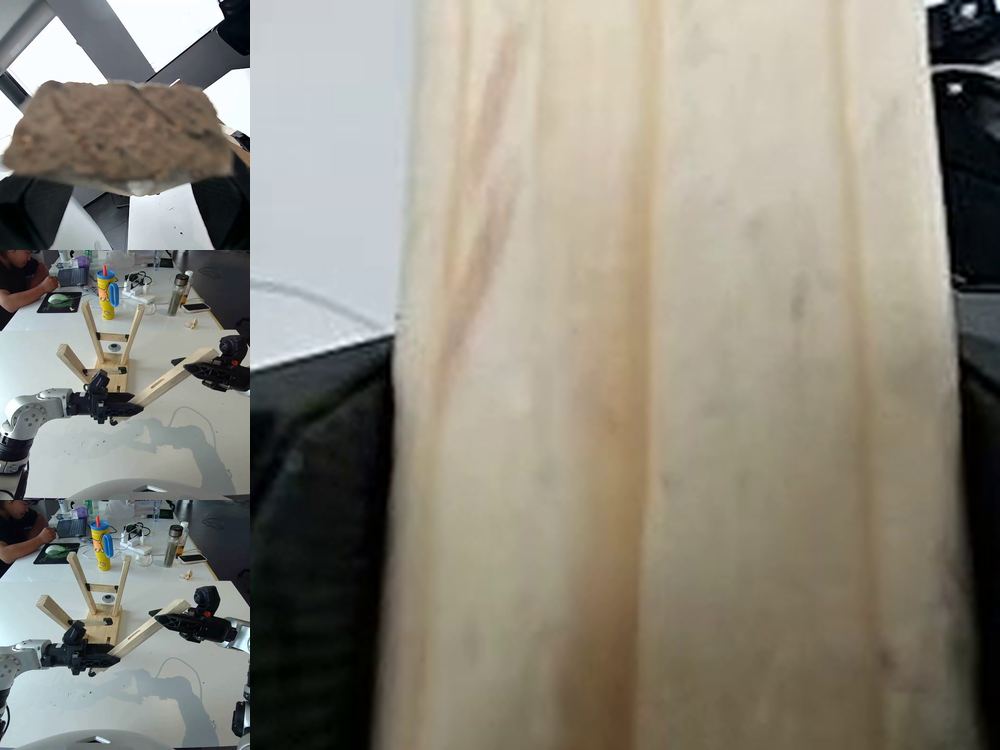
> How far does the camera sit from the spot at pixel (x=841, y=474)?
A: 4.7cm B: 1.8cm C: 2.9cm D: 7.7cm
D
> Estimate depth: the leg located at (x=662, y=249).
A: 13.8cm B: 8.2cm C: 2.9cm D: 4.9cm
B
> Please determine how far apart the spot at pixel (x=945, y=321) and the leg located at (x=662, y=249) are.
2.0cm
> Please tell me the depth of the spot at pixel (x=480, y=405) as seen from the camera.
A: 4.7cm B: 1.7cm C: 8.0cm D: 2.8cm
C
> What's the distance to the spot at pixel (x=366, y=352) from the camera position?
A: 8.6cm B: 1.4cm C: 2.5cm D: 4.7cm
A
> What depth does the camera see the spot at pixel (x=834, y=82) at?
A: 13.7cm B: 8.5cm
B
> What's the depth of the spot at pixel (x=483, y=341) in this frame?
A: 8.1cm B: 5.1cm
A
